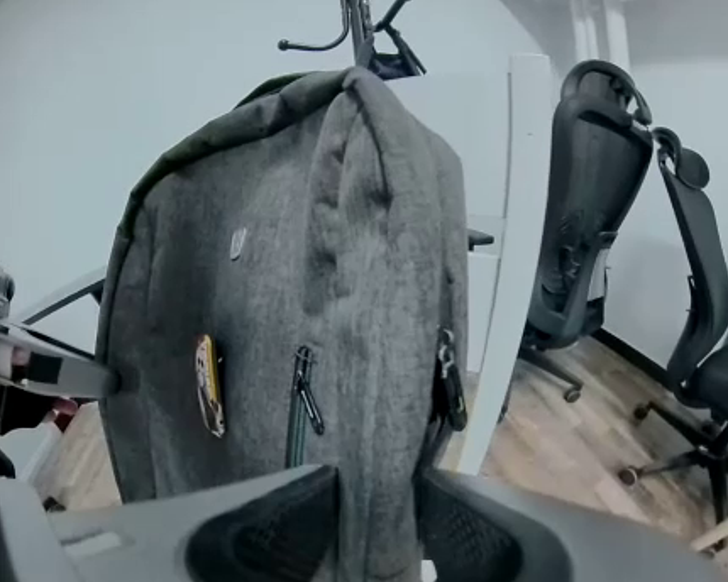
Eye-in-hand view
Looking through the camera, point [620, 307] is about 106.6 cm away.
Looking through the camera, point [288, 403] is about 13.4 cm away.
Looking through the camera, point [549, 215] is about 57.7 cm away.
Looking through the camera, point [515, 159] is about 14.4 cm away.
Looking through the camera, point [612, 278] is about 110.8 cm away.
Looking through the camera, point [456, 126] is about 15.4 cm away.
